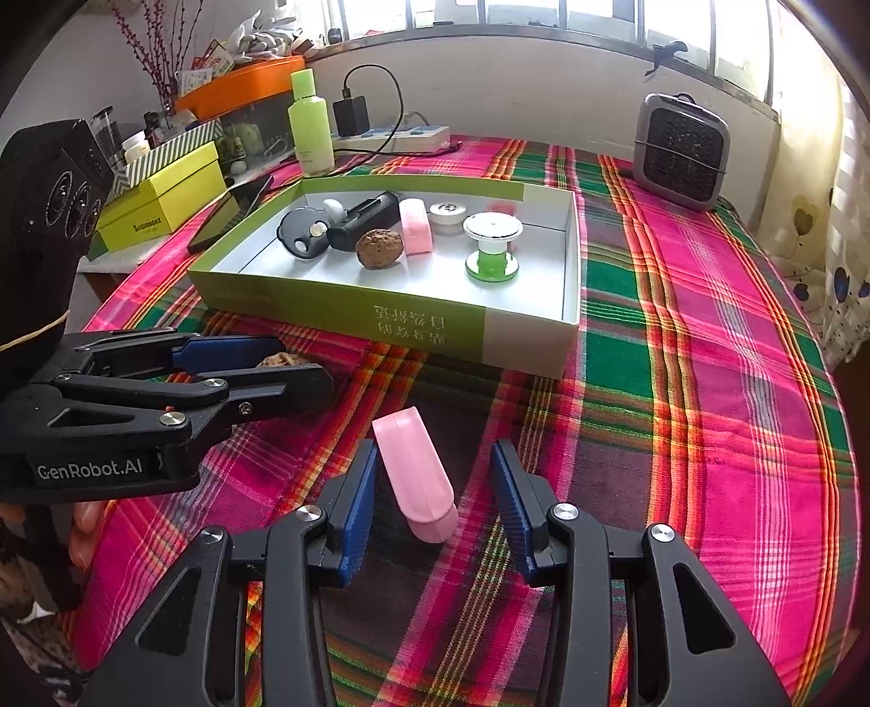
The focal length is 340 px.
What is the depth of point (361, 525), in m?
0.085
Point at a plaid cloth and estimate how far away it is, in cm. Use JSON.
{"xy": [693, 411], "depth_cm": 12.8}
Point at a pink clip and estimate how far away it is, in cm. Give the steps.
Position in the image: (421, 484)
Edges: (392, 487), (443, 468)
Size in pixels = √((443 − 392)² + (487 − 468)²) = 54 px
Real size ≈ 1.7 cm
Distance from the camera = focal length × real size ÷ size in pixels = 340 × 1.7 ÷ 54 = 10.7 cm
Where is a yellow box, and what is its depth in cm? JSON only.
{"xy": [194, 187], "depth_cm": 36.7}
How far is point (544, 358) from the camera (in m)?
0.139
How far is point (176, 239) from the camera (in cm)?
32.8
